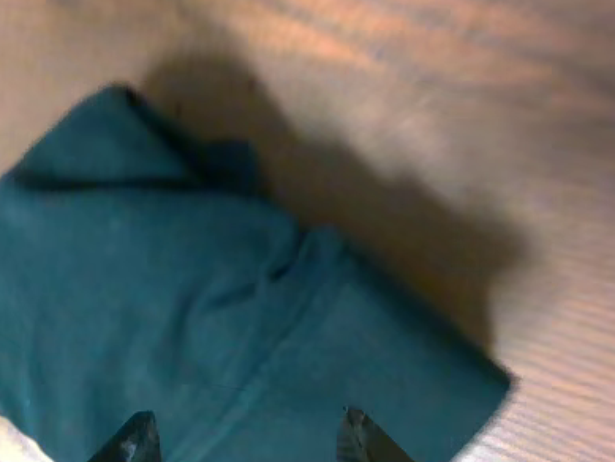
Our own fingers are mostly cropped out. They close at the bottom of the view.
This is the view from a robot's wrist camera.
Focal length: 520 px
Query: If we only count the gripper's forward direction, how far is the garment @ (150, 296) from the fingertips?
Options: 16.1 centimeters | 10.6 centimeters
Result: 10.6 centimeters
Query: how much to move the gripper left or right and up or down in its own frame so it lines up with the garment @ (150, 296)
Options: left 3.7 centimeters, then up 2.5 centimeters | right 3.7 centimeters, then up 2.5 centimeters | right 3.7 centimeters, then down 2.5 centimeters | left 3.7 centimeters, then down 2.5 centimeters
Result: left 3.7 centimeters, then down 2.5 centimeters
